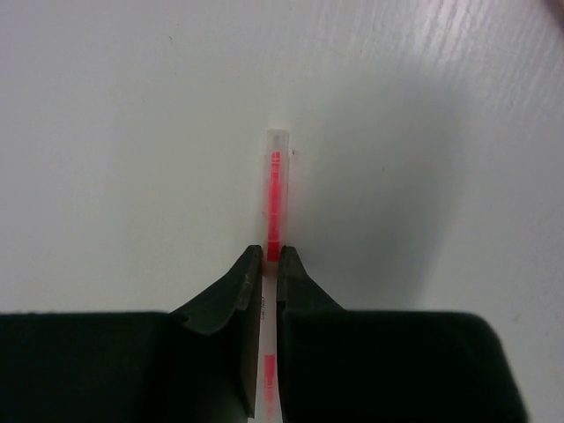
Q1. checking depth order, pixel (503, 18) or pixel (354, 318) nearer the camera?
A1. pixel (354, 318)

Q2. By what amount is pixel (90, 72) deeper than pixel (347, 25), in inches? Just the number.
A2. 1.5

Q3. how far is pixel (122, 244) from pixel (347, 25) in real life
(in inches) Just the number.
A3. 5.7

